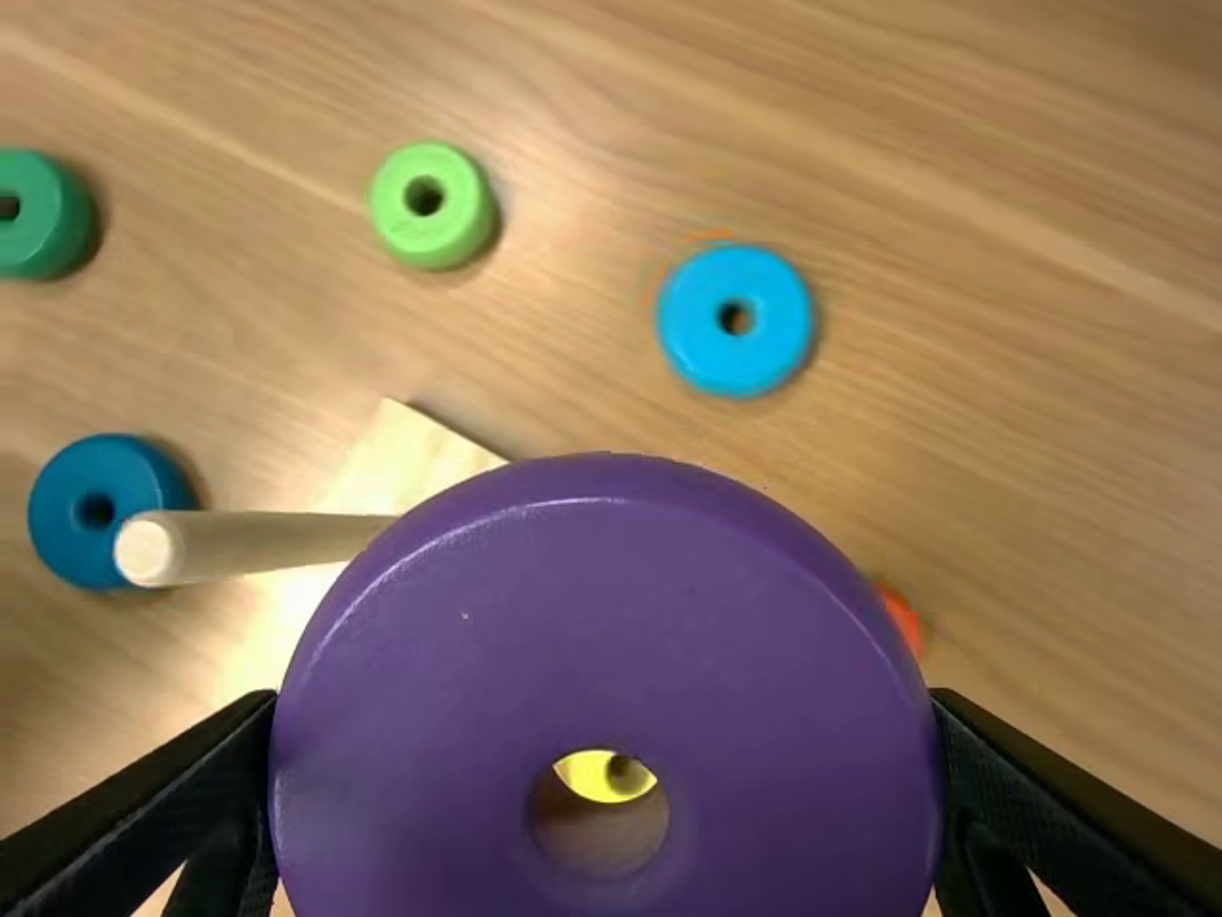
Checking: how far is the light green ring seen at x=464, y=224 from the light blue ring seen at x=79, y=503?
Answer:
Around 20.3 cm, point to point.
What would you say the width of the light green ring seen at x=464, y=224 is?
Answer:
Roughly 5.0 cm.
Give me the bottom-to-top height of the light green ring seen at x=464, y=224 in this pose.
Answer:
It stands 2.0 cm high.
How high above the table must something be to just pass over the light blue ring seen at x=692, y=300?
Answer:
Its top is 2.0 cm up.
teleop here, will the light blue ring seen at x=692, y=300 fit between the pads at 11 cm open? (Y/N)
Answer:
Y
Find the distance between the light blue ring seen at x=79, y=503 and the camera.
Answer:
Approximately 31.3 cm.
